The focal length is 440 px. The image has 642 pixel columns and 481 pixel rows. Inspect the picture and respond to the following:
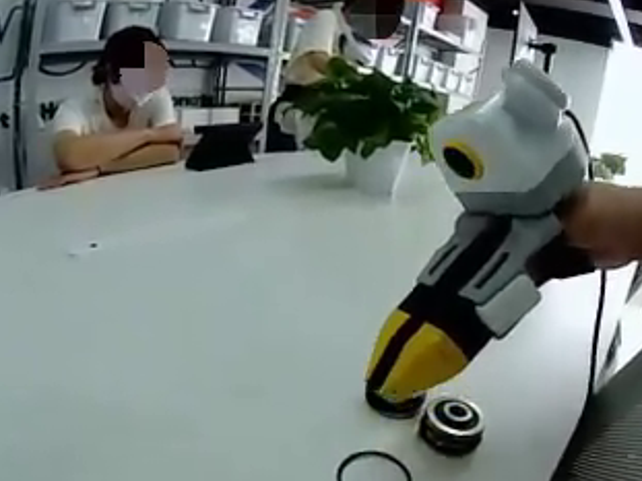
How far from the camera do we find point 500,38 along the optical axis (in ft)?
17.29

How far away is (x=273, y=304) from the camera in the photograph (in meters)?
0.43

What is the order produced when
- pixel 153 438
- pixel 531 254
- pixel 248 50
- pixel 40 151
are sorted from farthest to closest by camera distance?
pixel 248 50 > pixel 40 151 > pixel 153 438 > pixel 531 254

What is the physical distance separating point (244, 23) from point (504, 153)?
2588 mm

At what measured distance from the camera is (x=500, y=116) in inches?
8.24

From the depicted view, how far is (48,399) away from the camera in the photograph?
0.27 meters

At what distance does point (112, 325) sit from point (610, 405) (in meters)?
0.45

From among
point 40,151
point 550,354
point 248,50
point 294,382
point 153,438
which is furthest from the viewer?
point 248,50

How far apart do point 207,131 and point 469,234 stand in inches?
38.04

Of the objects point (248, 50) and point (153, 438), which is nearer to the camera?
point (153, 438)

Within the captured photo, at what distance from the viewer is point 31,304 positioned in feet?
1.30

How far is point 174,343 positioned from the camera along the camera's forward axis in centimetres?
35.1

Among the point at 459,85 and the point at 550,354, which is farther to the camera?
the point at 459,85

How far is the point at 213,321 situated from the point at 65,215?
19.71 inches

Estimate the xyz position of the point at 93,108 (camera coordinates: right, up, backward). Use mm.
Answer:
(-694, 429, -1170)

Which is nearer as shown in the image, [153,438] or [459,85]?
[153,438]

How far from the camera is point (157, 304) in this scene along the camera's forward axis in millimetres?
413

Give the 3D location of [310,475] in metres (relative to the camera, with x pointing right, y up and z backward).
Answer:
(-0.009, -0.135, -0.228)

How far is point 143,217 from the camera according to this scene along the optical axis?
2.261 feet

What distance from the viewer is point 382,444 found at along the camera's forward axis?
256 millimetres

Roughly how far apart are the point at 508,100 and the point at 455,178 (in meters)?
0.06

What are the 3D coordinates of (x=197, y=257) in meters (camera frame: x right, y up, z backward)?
(-0.156, -0.016, -0.537)

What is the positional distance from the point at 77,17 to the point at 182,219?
6.058 ft
